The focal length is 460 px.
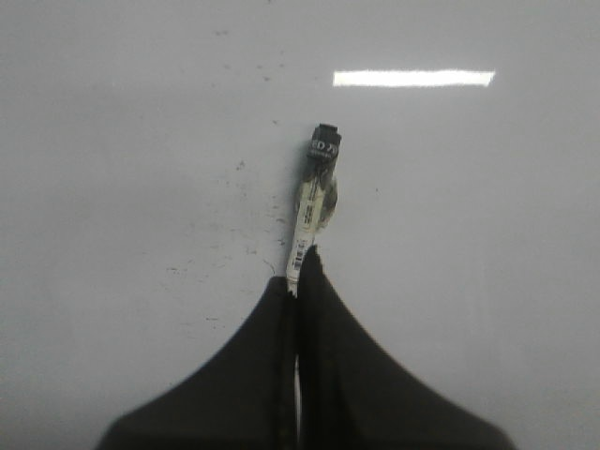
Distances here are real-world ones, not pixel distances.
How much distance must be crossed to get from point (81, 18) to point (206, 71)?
0.289 feet

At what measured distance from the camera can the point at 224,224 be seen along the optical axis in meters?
0.34

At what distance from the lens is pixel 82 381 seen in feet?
1.23

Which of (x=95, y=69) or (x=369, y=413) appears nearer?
(x=369, y=413)

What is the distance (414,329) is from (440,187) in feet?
0.37

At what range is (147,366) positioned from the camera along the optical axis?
370 mm

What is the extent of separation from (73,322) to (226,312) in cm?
12.0

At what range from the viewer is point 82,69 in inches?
12.53

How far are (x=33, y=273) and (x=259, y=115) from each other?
0.21 metres

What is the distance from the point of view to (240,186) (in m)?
0.34

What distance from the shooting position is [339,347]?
8.1 centimetres

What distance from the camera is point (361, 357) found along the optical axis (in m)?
0.08

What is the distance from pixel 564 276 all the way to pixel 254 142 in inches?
9.99

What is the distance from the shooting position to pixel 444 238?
13.68 inches

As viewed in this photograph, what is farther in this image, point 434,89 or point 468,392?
point 468,392

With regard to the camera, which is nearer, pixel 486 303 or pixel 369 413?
pixel 369 413

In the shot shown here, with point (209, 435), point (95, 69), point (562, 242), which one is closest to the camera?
point (209, 435)

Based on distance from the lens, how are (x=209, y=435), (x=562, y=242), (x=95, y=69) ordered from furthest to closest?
1. (x=562, y=242)
2. (x=95, y=69)
3. (x=209, y=435)

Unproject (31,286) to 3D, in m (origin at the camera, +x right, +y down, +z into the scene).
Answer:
(-0.206, 0.062, 0.358)

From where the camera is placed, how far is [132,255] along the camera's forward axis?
13.82 inches

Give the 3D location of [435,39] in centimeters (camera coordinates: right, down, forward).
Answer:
(9.0, -11.1, 31.1)

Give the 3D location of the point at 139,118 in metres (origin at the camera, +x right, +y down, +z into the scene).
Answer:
(-0.113, -0.061, 0.326)

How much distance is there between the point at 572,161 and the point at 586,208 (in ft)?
0.12
